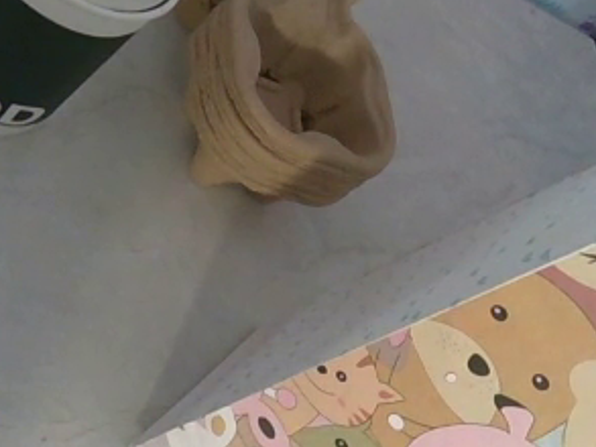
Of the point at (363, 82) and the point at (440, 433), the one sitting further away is the point at (363, 82).
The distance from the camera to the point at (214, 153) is 39.9cm.
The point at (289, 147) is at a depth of 38.3cm.
